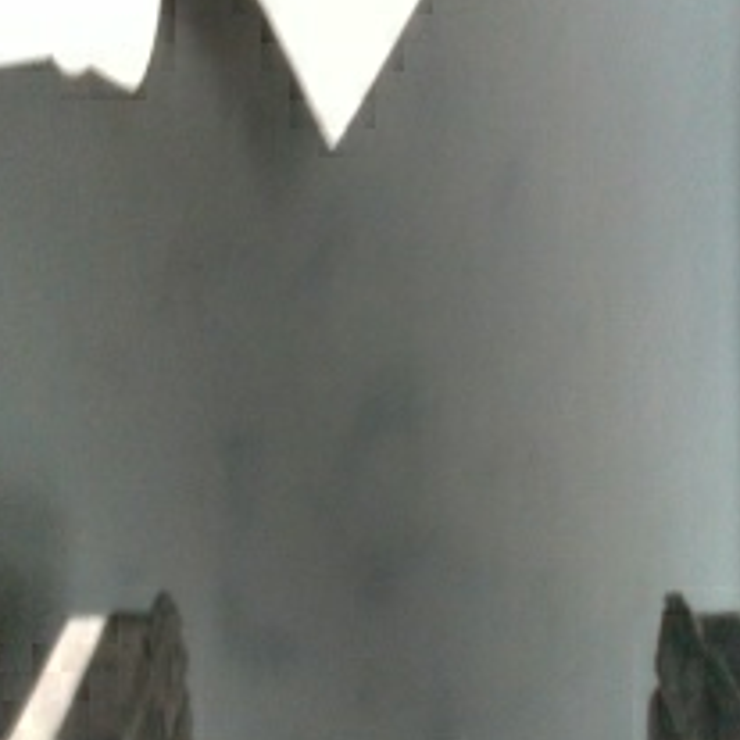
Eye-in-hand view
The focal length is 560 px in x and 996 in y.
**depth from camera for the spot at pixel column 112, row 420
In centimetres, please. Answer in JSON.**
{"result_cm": 16.2}

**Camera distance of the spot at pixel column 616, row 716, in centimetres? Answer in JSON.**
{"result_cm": 18.3}

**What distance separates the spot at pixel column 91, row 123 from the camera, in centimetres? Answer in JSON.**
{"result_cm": 14.9}

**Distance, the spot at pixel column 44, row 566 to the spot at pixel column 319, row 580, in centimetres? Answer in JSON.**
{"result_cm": 7.9}

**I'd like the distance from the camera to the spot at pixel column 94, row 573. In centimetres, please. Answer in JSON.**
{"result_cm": 16.6}

